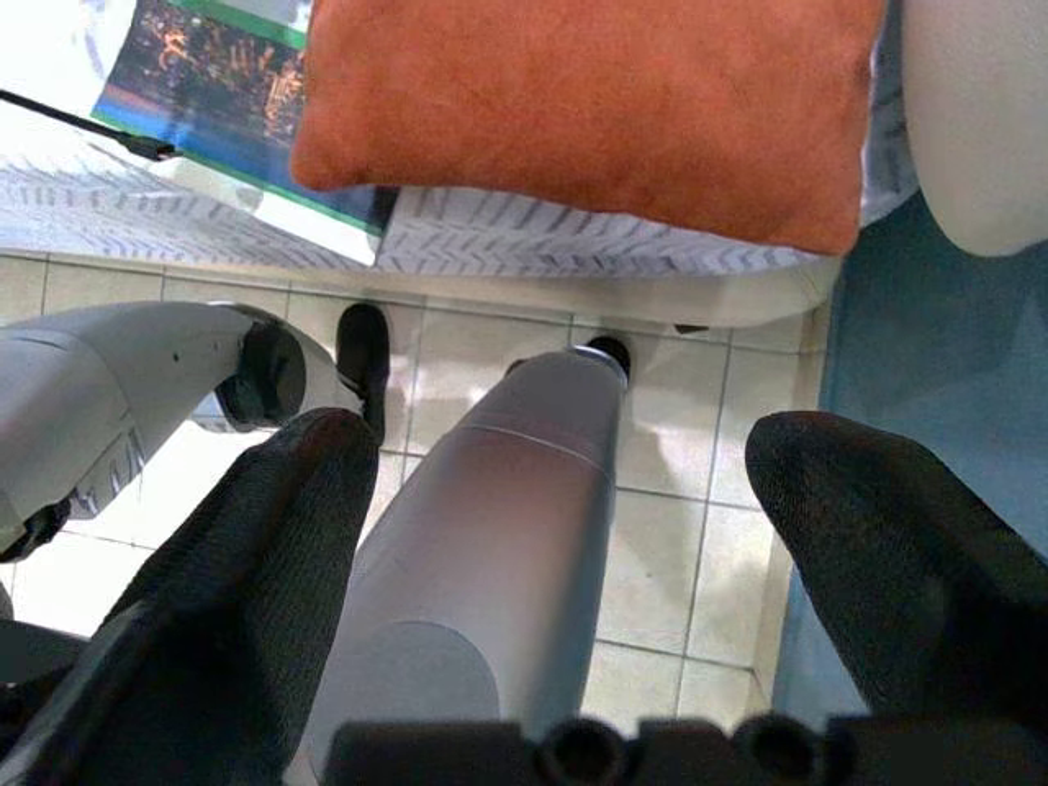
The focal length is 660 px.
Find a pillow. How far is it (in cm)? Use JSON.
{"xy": [711, 115], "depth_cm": 24.1}
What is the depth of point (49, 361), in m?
0.302
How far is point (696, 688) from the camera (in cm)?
77.2
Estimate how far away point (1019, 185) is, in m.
0.225
